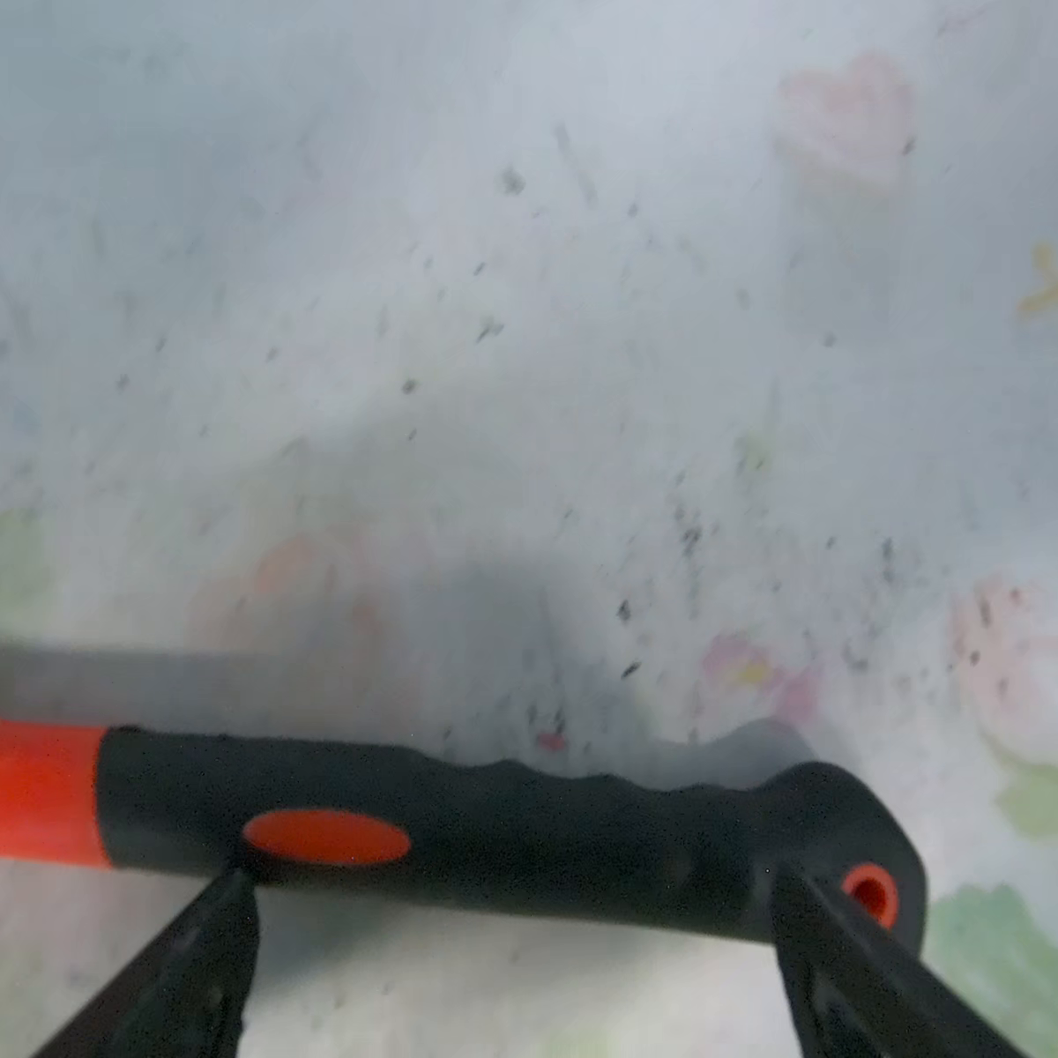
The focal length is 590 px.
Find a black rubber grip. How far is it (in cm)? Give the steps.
Position in the image: (525, 843)
Edge pixels: (98, 812), (920, 860)
Size in pixels = sqrt((920 - 98)^2 + (860 - 812)^2) = 823 px
Actual size: about 13.7 cm
Distance = focal length * actual size / size in pixels = 590 * 13.7 / 823 = 9.8 cm
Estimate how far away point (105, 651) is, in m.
0.109
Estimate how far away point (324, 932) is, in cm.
11.0
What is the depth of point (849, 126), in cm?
14.4
